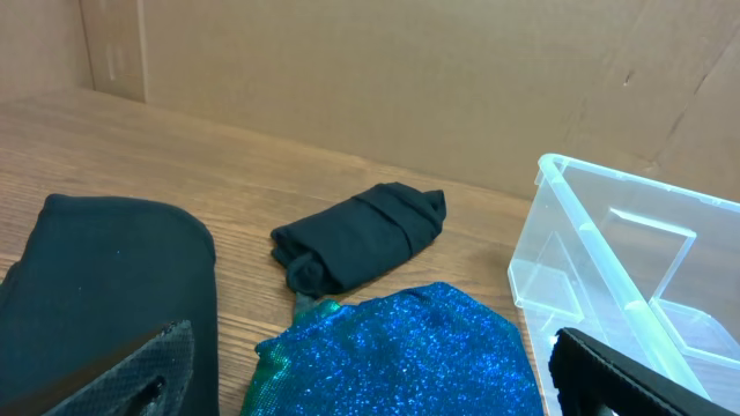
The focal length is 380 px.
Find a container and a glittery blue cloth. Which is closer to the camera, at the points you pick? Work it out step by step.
Container: at (651, 242), depth ≈ 39.3 cm
Glittery blue cloth: at (414, 353), depth ≈ 21.7 cm
Compare the depths: 21.7 < 39.3
Answer: glittery blue cloth
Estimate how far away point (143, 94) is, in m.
0.61
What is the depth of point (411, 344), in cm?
22.1
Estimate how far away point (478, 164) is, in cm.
61.4
